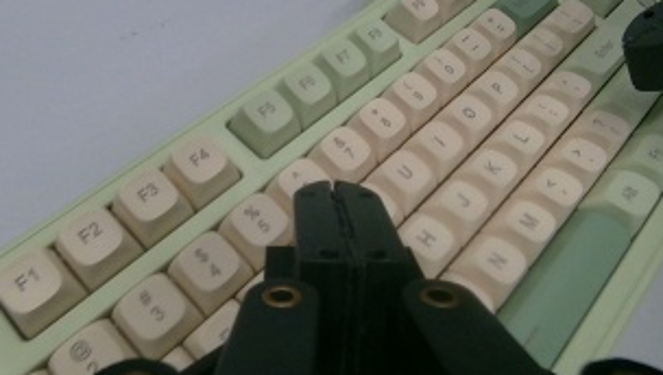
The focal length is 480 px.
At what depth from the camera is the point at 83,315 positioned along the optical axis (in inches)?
4.70

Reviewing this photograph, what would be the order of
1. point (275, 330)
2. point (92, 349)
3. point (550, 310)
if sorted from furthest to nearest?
point (550, 310), point (92, 349), point (275, 330)

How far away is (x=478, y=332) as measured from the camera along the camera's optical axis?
62 mm

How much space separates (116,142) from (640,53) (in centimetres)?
19.0

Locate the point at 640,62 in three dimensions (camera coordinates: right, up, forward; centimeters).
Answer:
(10.0, 4.1, 16.5)

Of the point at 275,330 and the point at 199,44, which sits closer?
the point at 275,330

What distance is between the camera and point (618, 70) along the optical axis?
209 mm

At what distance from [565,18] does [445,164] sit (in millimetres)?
103

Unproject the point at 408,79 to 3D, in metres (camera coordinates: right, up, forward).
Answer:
(0.027, 0.039, 0.175)

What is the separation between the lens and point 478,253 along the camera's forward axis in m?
0.14

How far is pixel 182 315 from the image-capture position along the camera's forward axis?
0.12 m

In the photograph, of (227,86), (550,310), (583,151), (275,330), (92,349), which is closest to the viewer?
(275,330)

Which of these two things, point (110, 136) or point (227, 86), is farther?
point (227, 86)

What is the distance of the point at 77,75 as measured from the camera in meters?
0.20

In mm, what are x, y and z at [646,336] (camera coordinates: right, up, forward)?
(105, -50, 169)

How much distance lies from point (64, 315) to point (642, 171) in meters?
0.19

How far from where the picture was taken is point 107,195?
133 millimetres

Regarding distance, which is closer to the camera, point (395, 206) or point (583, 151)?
point (395, 206)

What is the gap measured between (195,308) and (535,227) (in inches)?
4.13

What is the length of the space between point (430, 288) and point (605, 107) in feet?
0.50

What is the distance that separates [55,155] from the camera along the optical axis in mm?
180

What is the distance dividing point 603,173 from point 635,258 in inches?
1.31

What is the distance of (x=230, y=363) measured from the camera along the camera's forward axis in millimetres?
55
